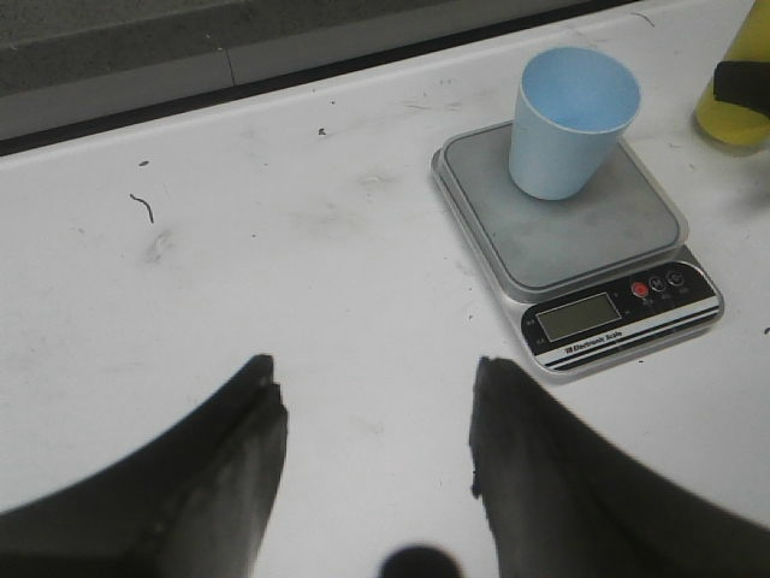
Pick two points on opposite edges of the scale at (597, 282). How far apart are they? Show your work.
Actual span ~ 14.6 cm
Edge pixels: (488, 280), (661, 191)
Apparent span = sqrt((661 - 488)**2 + (280 - 191)**2) = 195 px
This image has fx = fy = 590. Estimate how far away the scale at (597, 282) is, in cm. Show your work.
Depth = focal length * actual span / apparent span = 590 * 14.6 / 195 = 44.2 cm
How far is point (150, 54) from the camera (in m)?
0.45
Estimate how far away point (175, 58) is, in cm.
46.3
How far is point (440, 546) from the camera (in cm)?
34.1
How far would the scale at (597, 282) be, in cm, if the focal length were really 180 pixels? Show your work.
Depth = focal length * actual span / apparent span = 180 * 14.6 / 195 = 13.5 cm
